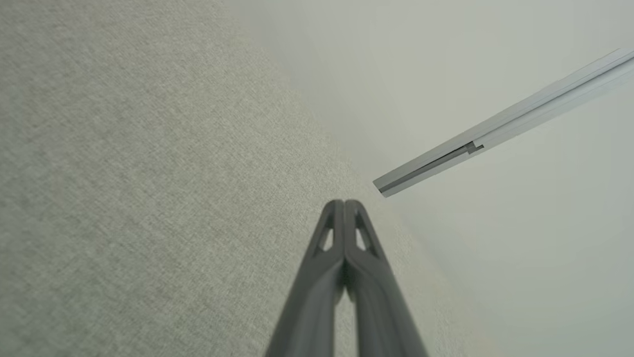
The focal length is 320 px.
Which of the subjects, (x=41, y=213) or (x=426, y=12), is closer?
(x=41, y=213)

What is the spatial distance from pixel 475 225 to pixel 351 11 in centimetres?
57.3

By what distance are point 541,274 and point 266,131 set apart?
87.0 cm

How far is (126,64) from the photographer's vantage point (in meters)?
0.20

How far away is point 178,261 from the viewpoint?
0.538ft

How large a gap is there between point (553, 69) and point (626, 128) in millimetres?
212

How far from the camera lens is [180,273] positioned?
0.16m

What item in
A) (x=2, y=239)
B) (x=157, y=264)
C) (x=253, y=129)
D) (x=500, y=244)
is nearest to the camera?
(x=2, y=239)

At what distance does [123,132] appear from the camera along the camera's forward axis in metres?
0.18

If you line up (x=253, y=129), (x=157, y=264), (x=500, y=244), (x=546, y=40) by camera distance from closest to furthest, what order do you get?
(x=157, y=264) → (x=253, y=129) → (x=546, y=40) → (x=500, y=244)

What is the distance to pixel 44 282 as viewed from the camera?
12.4 centimetres

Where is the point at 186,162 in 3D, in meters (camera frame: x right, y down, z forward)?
(-0.078, -0.010, 0.199)

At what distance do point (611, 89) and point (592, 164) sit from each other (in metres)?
0.17

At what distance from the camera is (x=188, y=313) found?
6.10 inches

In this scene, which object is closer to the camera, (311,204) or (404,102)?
(311,204)

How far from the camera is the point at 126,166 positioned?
17.0 cm

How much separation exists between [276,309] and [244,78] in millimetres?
207

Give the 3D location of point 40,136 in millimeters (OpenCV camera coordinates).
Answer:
(-121, -19, 148)

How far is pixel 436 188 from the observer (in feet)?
2.42

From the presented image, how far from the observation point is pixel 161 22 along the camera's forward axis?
0.827 ft

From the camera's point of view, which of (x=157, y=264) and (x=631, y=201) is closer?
(x=157, y=264)

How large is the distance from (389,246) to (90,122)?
0.28 meters

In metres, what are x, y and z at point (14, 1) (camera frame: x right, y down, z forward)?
(-0.155, -0.091, 0.170)
